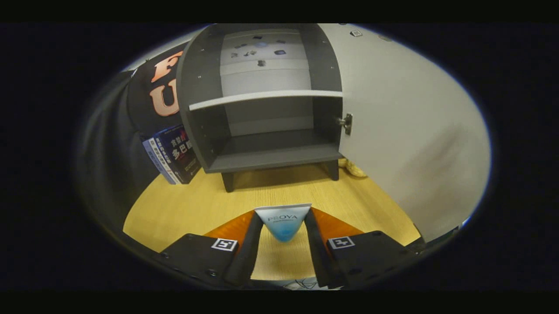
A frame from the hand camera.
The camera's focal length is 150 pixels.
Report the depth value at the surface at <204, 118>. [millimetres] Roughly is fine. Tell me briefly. Somewhere near 361 millimeters.
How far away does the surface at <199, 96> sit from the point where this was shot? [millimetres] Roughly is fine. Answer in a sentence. The camera is 331 millimeters from the surface at <199, 96>.
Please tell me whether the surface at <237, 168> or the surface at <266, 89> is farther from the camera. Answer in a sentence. The surface at <266, 89> lies farther out.
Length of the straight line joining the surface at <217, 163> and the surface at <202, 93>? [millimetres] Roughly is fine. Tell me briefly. Looks like 216 millimeters.
